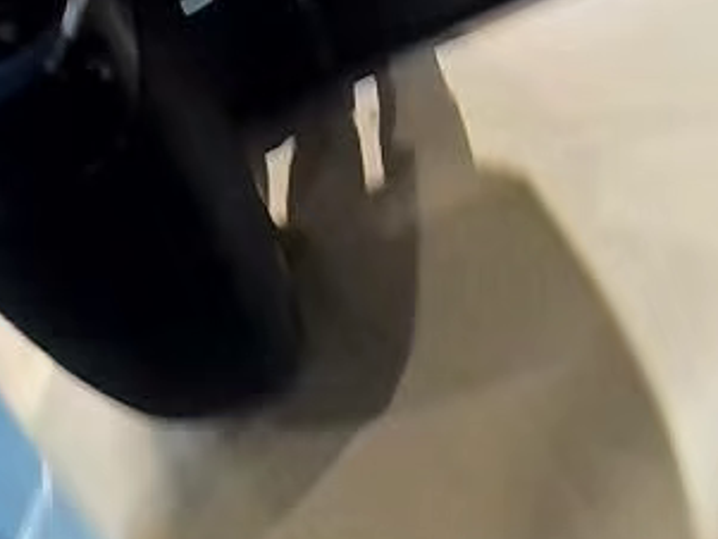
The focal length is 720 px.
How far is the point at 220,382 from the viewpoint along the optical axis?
0.328ft

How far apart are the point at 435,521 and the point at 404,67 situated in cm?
7.3

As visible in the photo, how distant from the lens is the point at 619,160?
140mm

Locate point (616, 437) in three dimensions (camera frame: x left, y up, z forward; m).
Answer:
(-0.038, -0.024, 0.118)

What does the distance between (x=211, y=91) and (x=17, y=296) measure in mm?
28

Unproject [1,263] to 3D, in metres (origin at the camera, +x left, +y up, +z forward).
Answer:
(0.033, 0.001, 0.063)

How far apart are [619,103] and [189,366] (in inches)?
3.83

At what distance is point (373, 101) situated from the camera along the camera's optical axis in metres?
0.130

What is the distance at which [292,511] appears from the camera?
0.123m

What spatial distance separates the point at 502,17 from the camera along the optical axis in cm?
12.1

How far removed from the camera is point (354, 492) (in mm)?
123

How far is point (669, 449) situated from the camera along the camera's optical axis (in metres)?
0.112

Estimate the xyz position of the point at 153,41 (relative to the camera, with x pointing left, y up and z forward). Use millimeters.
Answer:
(16, 17, 52)

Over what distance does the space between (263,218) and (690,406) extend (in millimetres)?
77

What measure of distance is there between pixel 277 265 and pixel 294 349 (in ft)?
0.109

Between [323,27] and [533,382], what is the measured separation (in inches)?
2.75

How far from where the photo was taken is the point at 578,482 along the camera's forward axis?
11.4cm

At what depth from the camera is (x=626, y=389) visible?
0.409ft
